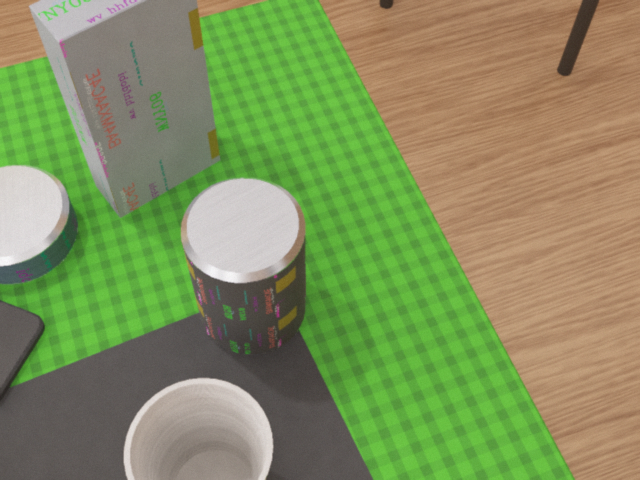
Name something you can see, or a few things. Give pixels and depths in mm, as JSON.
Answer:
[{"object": "box", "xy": [133, 91], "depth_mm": 536}]

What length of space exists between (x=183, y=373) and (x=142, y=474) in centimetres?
10.9

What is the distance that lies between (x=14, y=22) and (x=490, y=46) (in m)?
0.942

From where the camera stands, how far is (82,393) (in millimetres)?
553

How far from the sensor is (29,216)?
1.915ft

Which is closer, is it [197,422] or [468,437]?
[197,422]

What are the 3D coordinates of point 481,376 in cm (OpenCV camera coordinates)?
(10.9, 9.2, 56.3)

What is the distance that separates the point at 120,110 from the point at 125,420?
0.201m

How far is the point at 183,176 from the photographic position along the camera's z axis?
0.638m

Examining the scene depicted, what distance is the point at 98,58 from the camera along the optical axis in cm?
49.7

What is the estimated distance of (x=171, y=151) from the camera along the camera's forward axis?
60.6 centimetres

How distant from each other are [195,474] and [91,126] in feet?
0.754

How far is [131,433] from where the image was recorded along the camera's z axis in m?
0.451

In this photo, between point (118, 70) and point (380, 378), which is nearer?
point (118, 70)

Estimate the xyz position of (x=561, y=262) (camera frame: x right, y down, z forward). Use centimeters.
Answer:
(40.1, 3.7, 138.8)

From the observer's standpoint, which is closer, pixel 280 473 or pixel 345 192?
pixel 280 473

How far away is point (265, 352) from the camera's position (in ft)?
1.853

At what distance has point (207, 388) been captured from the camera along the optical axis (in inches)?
18.51
